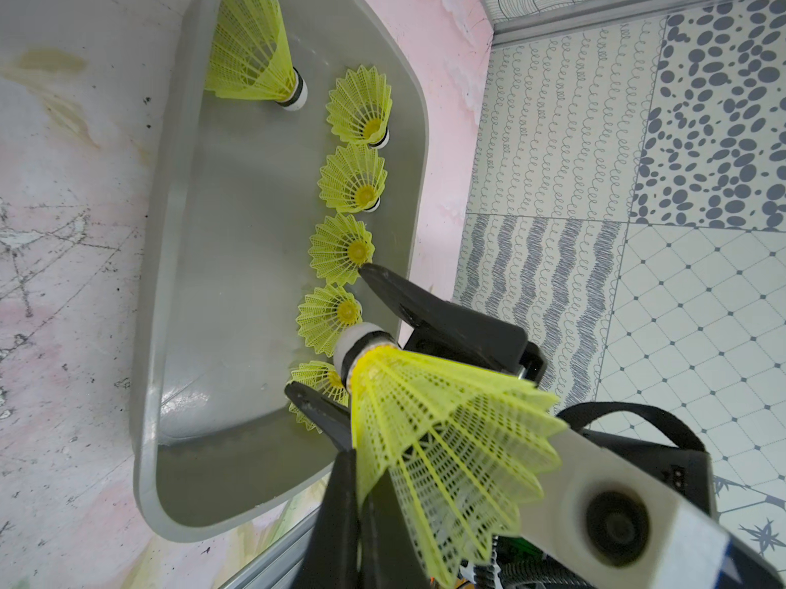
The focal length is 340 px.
Judging by the image, how wide do you think the neon-yellow shuttlecock at <360, 106> is?
A. 9.1 cm
B. 14.1 cm
C. 5.9 cm
C.
What's the depth to the neon-yellow shuttlecock at <360, 106>?
A. 48.5 cm
B. 32.0 cm
B.
